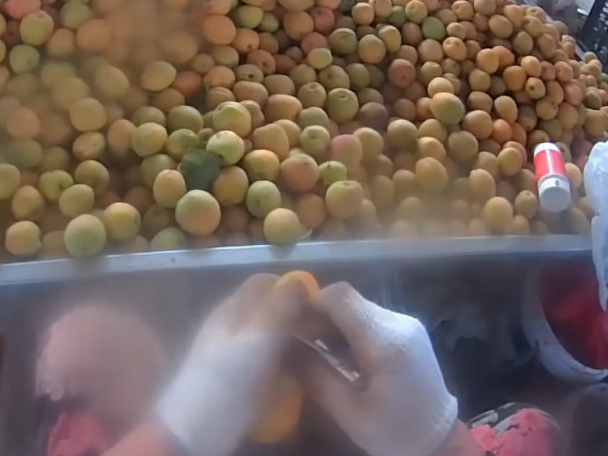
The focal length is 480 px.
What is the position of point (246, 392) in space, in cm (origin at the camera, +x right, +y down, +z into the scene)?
(-3.1, 9.4, 26.4)

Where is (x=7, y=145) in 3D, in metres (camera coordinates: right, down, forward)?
(-0.367, -0.117, 0.525)

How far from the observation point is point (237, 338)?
0.269 meters

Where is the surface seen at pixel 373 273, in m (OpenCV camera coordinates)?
(0.123, 0.075, 0.839)

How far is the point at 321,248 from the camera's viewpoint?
0.570 meters

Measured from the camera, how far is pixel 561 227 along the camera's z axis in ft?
2.267

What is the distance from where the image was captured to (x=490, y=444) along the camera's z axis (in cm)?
45.1

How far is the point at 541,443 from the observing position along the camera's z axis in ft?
1.428

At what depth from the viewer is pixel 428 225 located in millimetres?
661

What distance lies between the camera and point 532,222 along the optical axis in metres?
0.682

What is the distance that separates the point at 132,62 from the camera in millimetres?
666

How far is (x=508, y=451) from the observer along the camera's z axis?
435 mm
